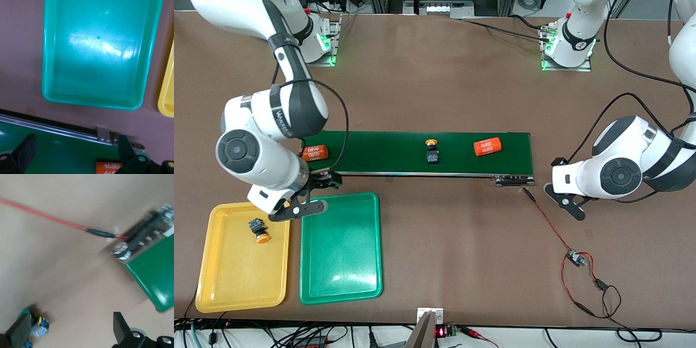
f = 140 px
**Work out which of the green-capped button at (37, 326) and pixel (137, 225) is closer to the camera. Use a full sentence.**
Of the green-capped button at (37, 326) and pixel (137, 225), the camera is closer to pixel (137, 225).

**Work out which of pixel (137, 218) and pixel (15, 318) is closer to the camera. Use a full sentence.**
Of pixel (137, 218) and pixel (15, 318), the camera is closer to pixel (137, 218).

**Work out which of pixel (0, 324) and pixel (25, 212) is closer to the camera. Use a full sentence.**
Of pixel (0, 324) and pixel (25, 212), the camera is closer to pixel (25, 212).

